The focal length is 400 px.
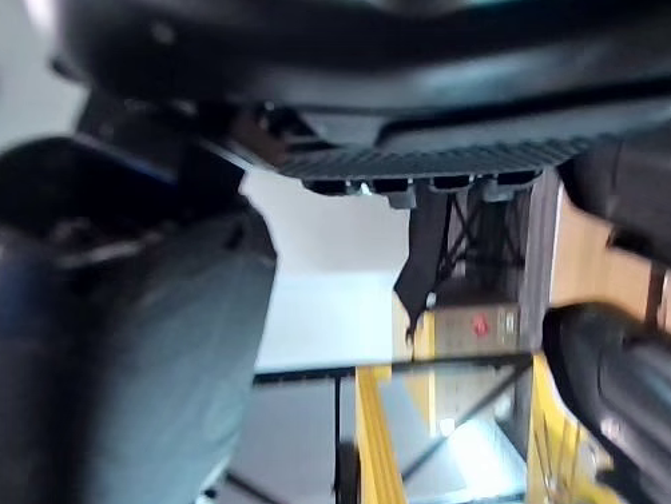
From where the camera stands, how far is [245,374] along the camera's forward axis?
89 millimetres

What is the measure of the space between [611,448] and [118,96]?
0.406 m

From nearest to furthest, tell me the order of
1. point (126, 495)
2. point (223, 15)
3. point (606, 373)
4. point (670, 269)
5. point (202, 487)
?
1. point (223, 15)
2. point (126, 495)
3. point (202, 487)
4. point (670, 269)
5. point (606, 373)

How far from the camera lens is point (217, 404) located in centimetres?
8.0

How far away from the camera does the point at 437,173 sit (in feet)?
0.285

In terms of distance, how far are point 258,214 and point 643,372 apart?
1.143 feet

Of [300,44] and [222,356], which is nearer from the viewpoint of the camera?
[300,44]

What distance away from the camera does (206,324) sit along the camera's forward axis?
68 mm

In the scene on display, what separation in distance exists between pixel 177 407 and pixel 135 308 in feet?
0.079

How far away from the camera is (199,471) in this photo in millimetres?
83

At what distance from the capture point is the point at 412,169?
8.2 cm

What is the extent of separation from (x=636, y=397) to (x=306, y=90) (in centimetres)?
37.0

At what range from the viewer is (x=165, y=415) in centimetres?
6.7

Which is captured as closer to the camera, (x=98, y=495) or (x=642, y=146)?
(x=98, y=495)

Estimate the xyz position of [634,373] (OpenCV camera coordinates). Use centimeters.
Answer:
(24.1, 9.9, 29.9)

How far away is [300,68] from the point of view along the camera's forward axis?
0.049 meters

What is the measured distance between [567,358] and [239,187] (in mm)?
414

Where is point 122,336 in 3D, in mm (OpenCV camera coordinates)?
(-27, 11, 53)

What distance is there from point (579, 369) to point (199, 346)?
0.404 meters

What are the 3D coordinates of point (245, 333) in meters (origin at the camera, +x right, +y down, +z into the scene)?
(-0.018, 0.017, 0.083)

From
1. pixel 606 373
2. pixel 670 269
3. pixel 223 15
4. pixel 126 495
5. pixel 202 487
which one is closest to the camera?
pixel 223 15

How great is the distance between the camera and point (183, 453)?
7.6 cm

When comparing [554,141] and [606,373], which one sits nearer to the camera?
[554,141]
